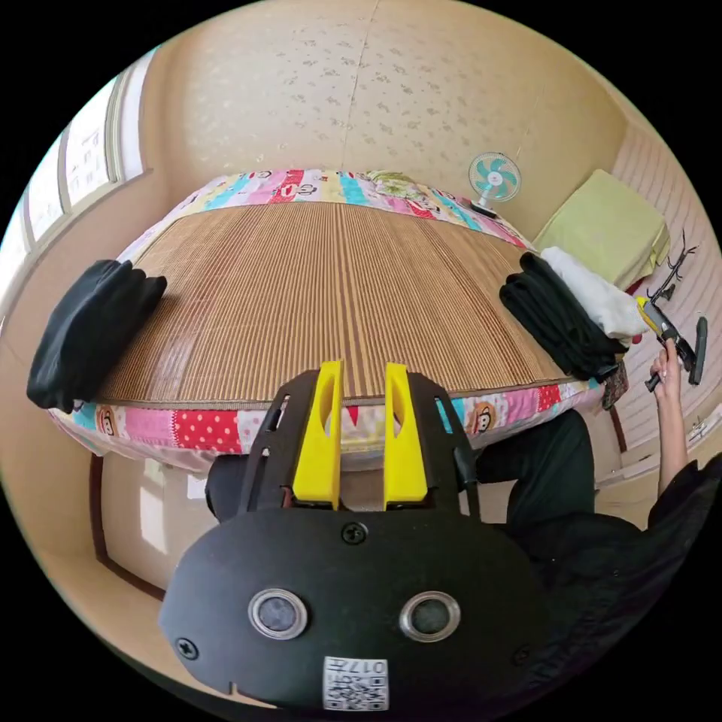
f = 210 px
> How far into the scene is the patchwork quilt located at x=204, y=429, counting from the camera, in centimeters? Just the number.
23.7
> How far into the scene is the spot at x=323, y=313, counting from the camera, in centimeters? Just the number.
37.1
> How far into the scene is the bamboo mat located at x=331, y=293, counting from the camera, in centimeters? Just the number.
40.3
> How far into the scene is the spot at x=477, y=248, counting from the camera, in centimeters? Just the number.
69.0
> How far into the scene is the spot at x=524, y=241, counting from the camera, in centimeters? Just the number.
96.3
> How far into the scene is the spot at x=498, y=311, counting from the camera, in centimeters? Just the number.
48.3
